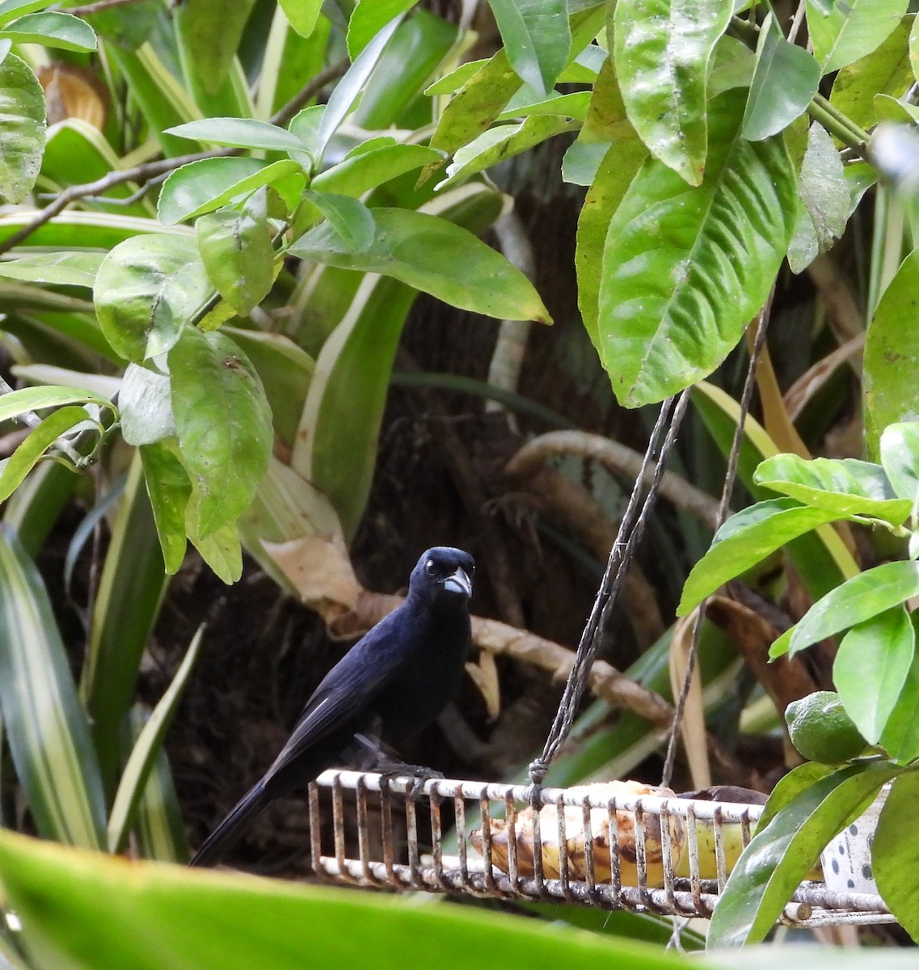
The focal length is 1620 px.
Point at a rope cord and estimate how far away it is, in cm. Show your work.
Position in the image: (722, 515)
Endpoints: (664, 782), (769, 297)
Size in the image = sqrt((769 - 664)^2 + (782 - 297)^2) = 496 px
Physical size: about 24.3 cm
Distance from the camera = focal length * physical size / size in the image = 1620 * 24.3 / 496 = 79.4 cm
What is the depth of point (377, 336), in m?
1.161
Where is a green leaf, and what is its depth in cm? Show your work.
Position in the image: (691, 261)
Endpoints: (624, 403), (740, 95)
Size in the image = sqrt((740 - 624)^2 + (403 - 95)^2) = 329 px
Physical size: about 10.9 cm
Distance from the camera = focal length * physical size / size in the image = 1620 * 10.9 / 329 = 53.7 cm
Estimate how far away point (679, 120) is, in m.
0.510
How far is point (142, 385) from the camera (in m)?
0.618
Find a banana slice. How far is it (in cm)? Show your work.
Position in the image: (596, 837)
Endpoints: (471, 841), (685, 835)
Size in the image = sqrt((685 - 471)^2 + (841 - 835)^2) = 214 px
Physical size: about 10.3 cm
Distance from the camera = focal length * physical size / size in the image = 1620 * 10.3 / 214 = 78.0 cm
